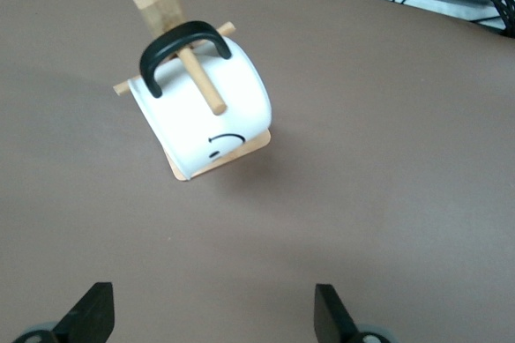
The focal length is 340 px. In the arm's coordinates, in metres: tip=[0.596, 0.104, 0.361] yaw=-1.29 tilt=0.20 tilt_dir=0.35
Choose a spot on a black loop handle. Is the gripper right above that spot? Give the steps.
Black loop handle: pixel (190, 32)
Spot straight below the gripper: (233, 239)
Error right in the image ≈ -0.016 m
Error up in the image ≈ 0.159 m
Image right, in the arm's axes = (cos(yaw), sin(yaw)) = (cos(-1.29), sin(-1.29)) = (0.277, -0.961)
Image up, in the arm's axes = (-sin(yaw), cos(yaw)) = (0.961, 0.277)
Move = error right × image right + error up × image up = -0.016 × (0.277, -0.961) + 0.159 × (0.961, 0.277) = (0.148, 0.059) m
Target = tip + move = (0.596, 0.104) + (0.148, 0.059) = (0.744, 0.163) m
Length of the move = √(0.148² + 0.059²) = 0.159 m
Lined up (within 0.02 m)? 0.159 ≥ 0.02, so no
